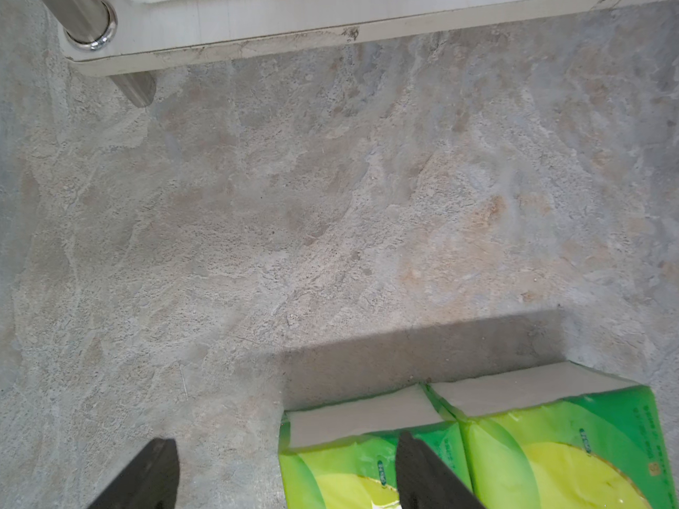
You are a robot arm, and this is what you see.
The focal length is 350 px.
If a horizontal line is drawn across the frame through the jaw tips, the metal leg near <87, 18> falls above it.
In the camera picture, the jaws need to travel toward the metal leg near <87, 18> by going up.
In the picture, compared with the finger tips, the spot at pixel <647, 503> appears lower.
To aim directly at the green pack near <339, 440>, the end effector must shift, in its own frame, down.
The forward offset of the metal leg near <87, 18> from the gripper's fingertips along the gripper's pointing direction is 15.2 cm.
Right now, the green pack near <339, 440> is 10.0 cm from the gripper tips.
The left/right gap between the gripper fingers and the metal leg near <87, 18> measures 10.4 cm left.
